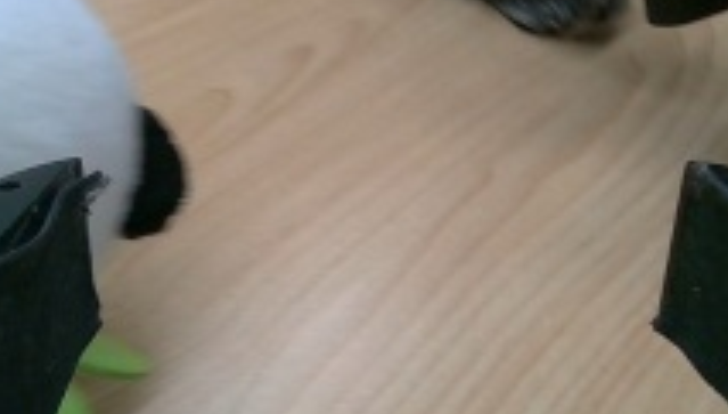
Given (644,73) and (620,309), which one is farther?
(644,73)

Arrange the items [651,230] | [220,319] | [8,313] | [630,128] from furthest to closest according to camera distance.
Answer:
[630,128] → [651,230] → [220,319] → [8,313]

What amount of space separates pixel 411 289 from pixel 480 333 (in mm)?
24

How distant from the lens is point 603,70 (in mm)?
352

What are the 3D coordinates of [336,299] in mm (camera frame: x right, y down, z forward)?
(-9, 28, 225)

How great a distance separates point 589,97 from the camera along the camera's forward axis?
333 millimetres

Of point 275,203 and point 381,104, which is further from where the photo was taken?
point 381,104

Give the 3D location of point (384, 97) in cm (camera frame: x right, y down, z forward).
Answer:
(0.8, -4.4, 30.0)

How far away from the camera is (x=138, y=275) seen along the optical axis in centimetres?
21.4

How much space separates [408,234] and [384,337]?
0.141ft

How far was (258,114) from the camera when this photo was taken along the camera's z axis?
0.275m

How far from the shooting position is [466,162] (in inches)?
11.17

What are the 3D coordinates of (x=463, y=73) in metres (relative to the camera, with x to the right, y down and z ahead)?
(0.042, -0.058, 0.324)

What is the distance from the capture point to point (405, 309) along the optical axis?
0.751 feet

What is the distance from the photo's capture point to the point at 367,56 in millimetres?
318

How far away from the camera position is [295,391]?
20.0 centimetres

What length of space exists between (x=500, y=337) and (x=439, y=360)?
23 millimetres

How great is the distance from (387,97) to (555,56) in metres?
0.097

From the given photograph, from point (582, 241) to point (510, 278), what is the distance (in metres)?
0.037

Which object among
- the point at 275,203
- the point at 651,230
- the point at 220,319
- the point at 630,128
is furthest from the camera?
the point at 630,128

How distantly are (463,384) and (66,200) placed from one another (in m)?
0.153

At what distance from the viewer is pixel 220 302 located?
0.214 m

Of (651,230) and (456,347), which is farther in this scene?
(651,230)
